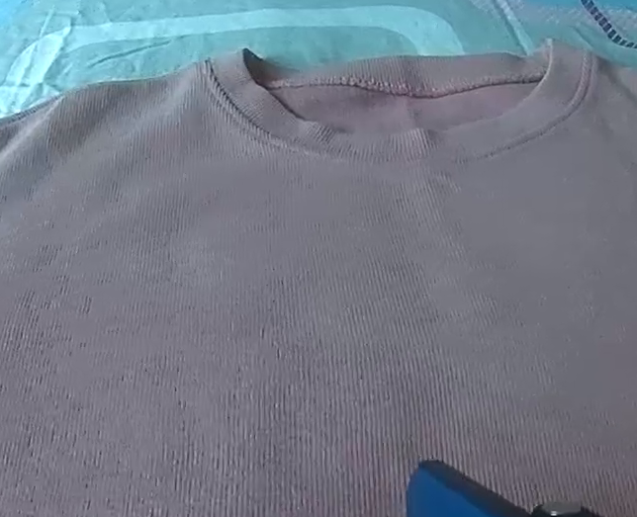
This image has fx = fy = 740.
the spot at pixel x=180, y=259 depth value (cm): 27.6
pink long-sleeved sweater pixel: x=280, y=313
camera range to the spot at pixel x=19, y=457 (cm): 21.1
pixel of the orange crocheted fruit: Not found
